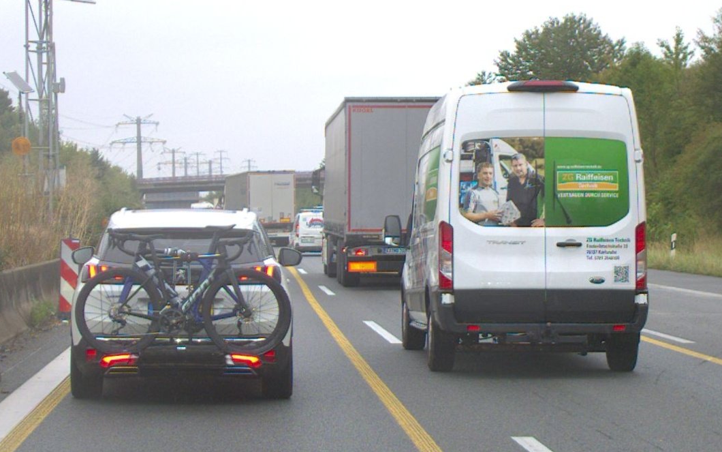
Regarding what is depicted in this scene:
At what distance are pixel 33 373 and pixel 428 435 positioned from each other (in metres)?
6.70

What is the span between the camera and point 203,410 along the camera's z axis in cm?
1781

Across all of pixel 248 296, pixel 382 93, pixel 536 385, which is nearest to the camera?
pixel 248 296

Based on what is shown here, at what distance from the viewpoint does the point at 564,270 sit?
2134cm

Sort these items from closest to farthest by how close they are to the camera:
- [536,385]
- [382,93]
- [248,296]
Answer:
[248,296] → [536,385] → [382,93]

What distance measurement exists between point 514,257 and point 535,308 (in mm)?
508

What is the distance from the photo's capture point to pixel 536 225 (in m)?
21.4

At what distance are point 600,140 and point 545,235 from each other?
0.99 meters

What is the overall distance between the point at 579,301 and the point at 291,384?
400 cm

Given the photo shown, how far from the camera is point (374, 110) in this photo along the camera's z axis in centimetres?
4764

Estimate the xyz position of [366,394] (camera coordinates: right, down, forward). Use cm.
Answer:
(4, 142, 1982)

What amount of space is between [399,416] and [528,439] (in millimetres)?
1932

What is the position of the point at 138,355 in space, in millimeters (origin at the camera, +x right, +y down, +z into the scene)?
(-1676, 966, 17523)

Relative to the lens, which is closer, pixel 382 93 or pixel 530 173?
pixel 530 173

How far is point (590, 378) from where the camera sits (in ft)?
71.2

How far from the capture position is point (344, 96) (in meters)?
47.9

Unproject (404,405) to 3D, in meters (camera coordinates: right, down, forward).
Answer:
(0.35, 1.42, 18.63)

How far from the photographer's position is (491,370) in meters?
23.0

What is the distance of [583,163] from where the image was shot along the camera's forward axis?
70.2 feet

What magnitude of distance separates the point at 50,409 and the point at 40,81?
2641cm

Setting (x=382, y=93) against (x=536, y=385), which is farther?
(x=382, y=93)

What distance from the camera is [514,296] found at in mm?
21327
